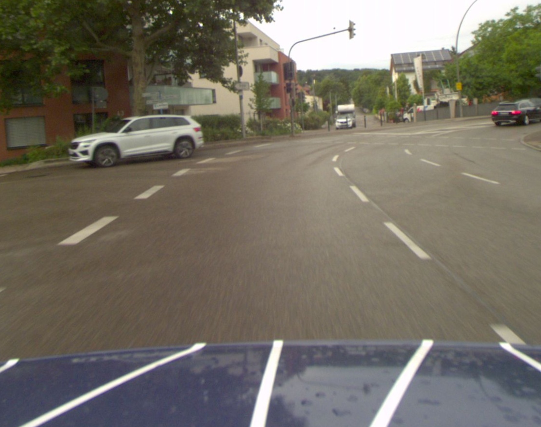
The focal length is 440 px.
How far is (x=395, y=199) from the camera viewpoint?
8333 millimetres

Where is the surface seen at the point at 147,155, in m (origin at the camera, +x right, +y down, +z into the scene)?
(-4.23, -2.03, 15.30)

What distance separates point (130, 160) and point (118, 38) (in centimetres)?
798

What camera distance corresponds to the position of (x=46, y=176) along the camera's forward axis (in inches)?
564

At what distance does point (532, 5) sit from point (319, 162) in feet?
133

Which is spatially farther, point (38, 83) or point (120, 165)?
point (38, 83)

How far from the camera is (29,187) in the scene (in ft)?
38.7

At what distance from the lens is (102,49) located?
18.6 meters

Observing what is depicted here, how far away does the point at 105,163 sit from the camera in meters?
14.5

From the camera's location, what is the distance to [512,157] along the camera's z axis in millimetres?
13934

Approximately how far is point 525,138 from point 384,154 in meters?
7.96

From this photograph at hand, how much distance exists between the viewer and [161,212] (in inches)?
318

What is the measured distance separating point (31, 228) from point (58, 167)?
979 cm

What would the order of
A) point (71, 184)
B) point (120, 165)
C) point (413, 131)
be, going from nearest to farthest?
point (71, 184), point (120, 165), point (413, 131)

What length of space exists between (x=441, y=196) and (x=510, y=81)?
126 feet

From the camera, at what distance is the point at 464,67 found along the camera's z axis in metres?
39.0

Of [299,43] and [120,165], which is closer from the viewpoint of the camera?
[120,165]

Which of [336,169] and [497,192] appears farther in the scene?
[336,169]

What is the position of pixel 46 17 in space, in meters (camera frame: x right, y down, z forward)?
(-8.02, -6.94, 14.89)

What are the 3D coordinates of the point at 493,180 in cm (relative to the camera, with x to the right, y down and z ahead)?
(509, -77, 1000)

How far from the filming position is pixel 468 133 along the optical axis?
22634 millimetres

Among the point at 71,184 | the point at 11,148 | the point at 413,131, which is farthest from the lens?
the point at 413,131

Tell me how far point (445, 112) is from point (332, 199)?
33.1 m
